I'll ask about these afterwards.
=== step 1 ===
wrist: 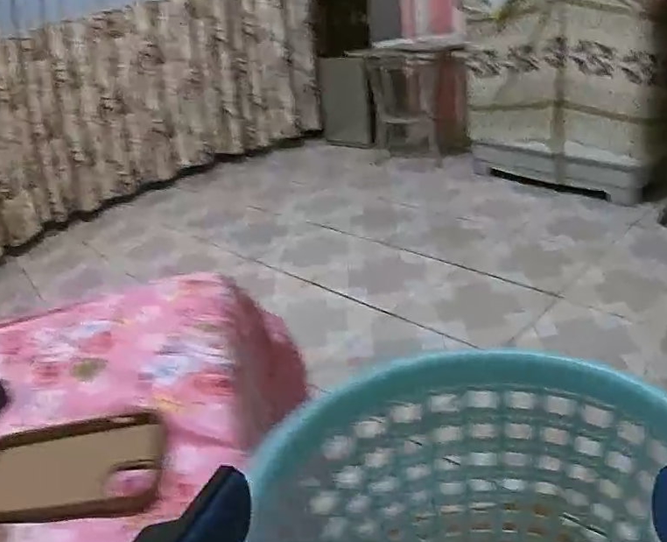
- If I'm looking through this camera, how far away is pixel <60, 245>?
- around 2.20m
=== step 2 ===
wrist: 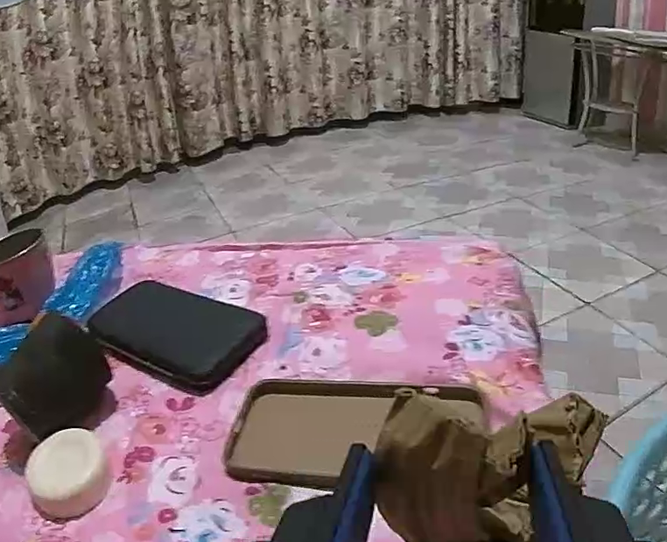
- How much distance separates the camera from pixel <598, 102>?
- around 2.25m
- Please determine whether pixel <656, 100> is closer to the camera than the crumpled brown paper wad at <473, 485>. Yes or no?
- no
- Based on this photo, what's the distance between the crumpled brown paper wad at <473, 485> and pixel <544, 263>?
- around 1.37m
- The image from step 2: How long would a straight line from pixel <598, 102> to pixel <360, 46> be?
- around 1.19m
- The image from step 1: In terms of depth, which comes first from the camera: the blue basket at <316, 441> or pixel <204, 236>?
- the blue basket at <316, 441>
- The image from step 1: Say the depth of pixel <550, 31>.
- around 1.70m
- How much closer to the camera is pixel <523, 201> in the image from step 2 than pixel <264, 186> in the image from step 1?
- 0.69m
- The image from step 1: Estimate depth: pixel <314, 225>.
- around 1.92m
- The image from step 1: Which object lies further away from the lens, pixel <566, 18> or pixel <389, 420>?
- pixel <566, 18>
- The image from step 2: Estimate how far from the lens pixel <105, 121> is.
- around 2.20m
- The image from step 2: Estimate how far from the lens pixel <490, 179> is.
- around 1.95m
